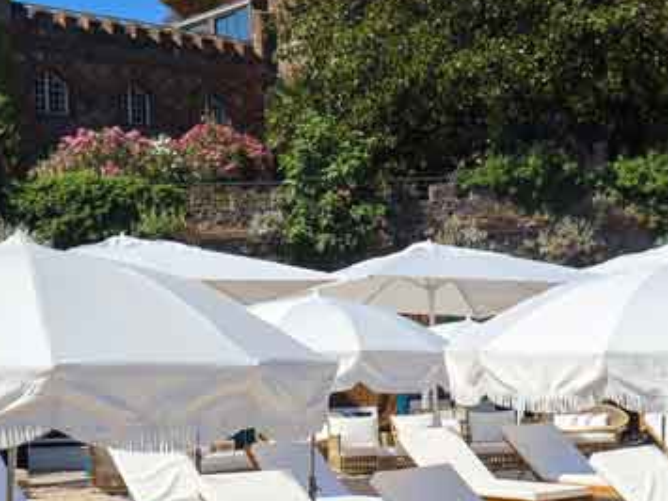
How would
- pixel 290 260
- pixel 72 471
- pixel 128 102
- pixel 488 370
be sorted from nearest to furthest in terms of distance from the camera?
pixel 488 370 → pixel 72 471 → pixel 290 260 → pixel 128 102

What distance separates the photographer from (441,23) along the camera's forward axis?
1130 inches

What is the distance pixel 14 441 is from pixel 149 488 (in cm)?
666

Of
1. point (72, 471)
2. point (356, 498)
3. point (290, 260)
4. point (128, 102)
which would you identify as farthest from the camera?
point (128, 102)

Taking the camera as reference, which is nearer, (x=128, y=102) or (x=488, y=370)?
(x=488, y=370)

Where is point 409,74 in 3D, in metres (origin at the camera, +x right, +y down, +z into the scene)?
(1.51, -3.55, 28.46)

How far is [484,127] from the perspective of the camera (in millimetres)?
29527

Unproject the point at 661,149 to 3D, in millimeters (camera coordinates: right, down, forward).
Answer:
(6745, -2091, 29565)

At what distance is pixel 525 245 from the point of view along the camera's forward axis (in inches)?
1101

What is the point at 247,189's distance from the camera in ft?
92.9

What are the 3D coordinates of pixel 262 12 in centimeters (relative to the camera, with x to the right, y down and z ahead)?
(-202, -672, 3952)

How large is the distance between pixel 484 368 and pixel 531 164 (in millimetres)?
20922

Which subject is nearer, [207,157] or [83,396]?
[83,396]

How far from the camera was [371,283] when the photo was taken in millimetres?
13871

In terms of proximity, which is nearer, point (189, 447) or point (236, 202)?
point (189, 447)

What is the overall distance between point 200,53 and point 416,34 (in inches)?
390

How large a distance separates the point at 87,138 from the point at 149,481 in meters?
19.1

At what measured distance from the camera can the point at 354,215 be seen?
92.2 ft

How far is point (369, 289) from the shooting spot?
45.8 feet

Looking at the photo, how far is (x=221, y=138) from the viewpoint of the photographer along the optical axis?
30.9 metres

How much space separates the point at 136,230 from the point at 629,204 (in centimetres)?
964

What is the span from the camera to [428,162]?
3009cm

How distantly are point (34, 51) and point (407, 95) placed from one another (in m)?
9.77
